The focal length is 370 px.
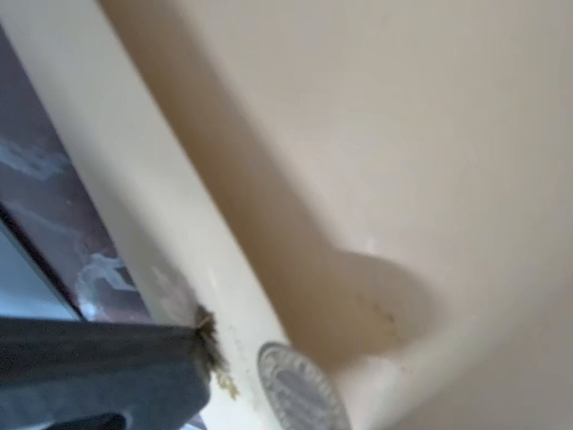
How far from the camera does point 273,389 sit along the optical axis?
84mm

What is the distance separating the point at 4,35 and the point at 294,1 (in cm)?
6.2

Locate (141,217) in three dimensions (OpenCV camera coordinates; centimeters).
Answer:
(-3.0, 0.1, 9.1)

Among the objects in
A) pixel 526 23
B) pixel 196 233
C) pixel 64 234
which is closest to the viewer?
pixel 526 23

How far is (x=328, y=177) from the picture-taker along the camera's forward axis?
0.063 m

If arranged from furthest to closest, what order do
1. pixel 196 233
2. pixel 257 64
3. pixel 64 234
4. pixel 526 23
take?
pixel 64 234 → pixel 196 233 → pixel 257 64 → pixel 526 23

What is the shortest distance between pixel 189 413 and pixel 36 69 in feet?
0.231

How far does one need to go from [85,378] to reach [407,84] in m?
0.070

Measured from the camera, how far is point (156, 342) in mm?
81

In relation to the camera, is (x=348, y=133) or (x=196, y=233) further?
(x=196, y=233)

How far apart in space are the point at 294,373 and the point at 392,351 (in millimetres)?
22

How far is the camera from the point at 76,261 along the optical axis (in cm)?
11.3

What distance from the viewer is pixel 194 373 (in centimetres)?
8.1

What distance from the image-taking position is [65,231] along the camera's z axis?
109 mm

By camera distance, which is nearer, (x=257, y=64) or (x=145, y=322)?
(x=257, y=64)

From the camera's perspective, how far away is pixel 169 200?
0.084m

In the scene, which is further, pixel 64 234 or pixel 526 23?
pixel 64 234

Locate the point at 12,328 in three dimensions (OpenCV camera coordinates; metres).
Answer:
(-0.047, 0.020, 0.077)

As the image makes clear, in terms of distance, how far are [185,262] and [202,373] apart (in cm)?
2.3

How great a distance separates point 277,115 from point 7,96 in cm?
6.4

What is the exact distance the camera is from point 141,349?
0.078 meters

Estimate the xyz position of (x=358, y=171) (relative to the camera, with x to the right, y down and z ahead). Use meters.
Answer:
(0.012, -0.006, 0.060)

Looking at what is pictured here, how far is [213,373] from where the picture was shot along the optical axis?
10.1cm
